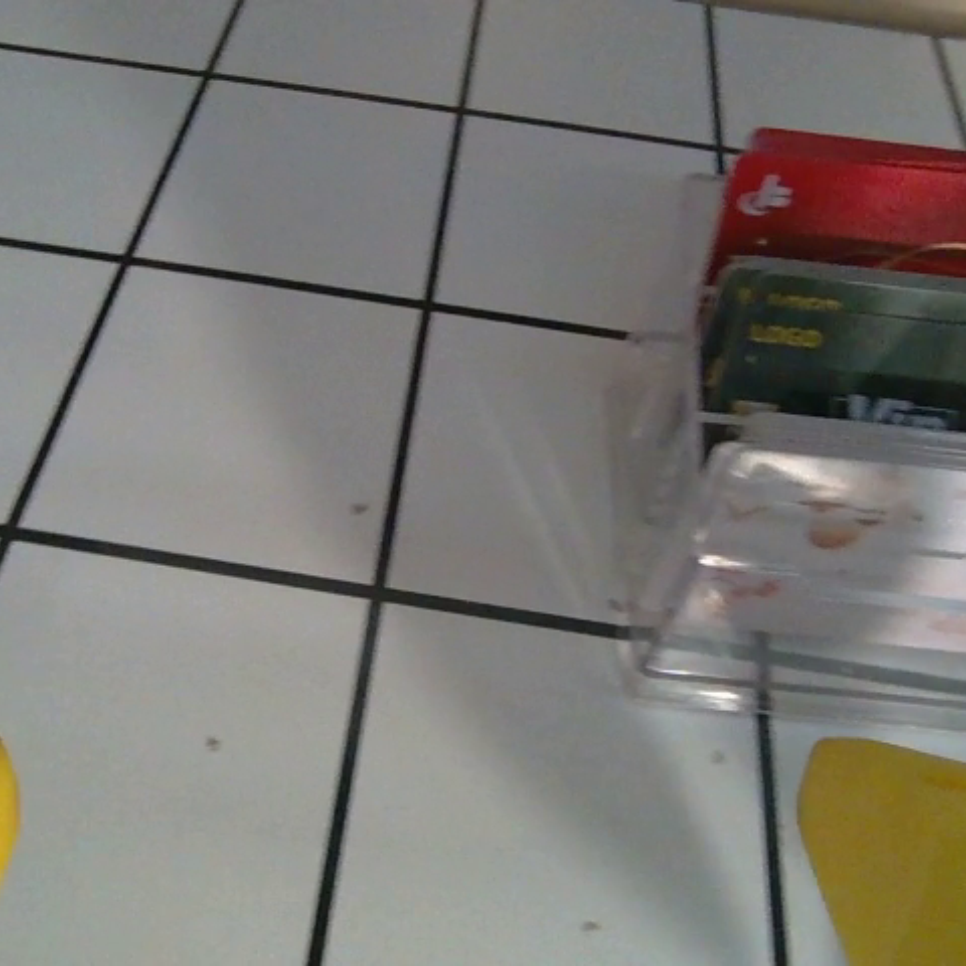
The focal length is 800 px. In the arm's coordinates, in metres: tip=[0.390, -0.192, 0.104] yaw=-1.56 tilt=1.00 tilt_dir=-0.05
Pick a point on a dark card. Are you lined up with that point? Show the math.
Dark card: pixel (882, 343)
Spot straight below the gripper: (364, 859)
Gap right in the picture ≈ 0.114 m
Gap up in the picture ≈ 0.103 m
Picture right, in the arm's axes = (cos(yaw), sin(yaw)) = (cos(-1.56), sin(-1.56)) = (0.011, -1.000)
Picture up, in the arm's axes = (-sin(yaw), cos(yaw)) = (1.000, 0.011)
Move = gap right × picture right + gap up × picture up = 0.114 × (0.011, -1.000) + 0.103 × (1.000, 0.011) = (0.104, -0.113) m
New position = tip + move = (0.390, -0.192) + (0.104, -0.113) = (0.494, -0.305) m
Length of the move = √(0.104² + (-0.113)²) = 0.154 m
Lined up (within 0.02 m)? 0.154 ≥ 0.02, so no
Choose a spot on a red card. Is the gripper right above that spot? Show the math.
Red card: pixel (882, 202)
Spot straight below the gripper: (364, 859)
Gap right in the picture ≈ 0.114 m
Gap up in the picture ≈ 0.133 m
Picture right, in the arm's axes = (cos(yaw), sin(yaw)) = (cos(-1.56), sin(-1.56)) = (0.011, -1.000)
Picture up, in the arm's axes = (-sin(yaw), cos(yaw)) = (1.000, 0.011)
Move = gap right × picture right + gap up × picture up = 0.114 × (0.011, -1.000) + 0.133 × (1.000, 0.011) = (0.134, -0.113) m
New position = tip + move = (0.390, -0.192) + (0.134, -0.113) = (0.524, -0.305) m
Length of the move = √(0.134² + (-0.113)²) = 0.175 m
Lined up (within 0.02 m)? 0.175 ≥ 0.02, so no
